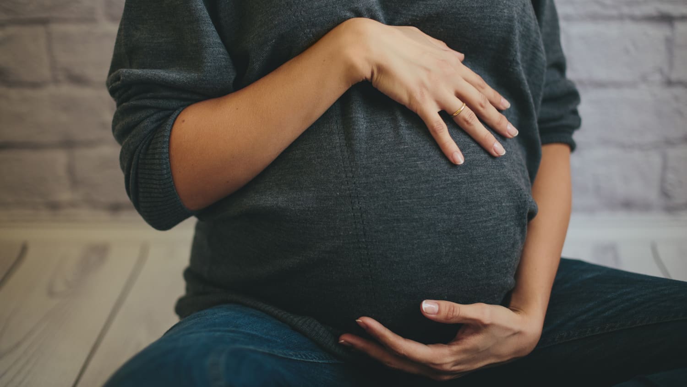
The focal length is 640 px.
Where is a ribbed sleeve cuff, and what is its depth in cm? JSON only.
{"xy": [160, 182], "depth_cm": 58.0}
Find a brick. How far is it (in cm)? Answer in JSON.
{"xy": [617, 51], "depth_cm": 92.3}
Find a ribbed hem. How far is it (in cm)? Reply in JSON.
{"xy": [284, 316], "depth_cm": 60.1}
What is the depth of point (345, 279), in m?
0.571
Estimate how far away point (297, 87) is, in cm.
56.2
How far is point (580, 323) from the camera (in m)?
0.635
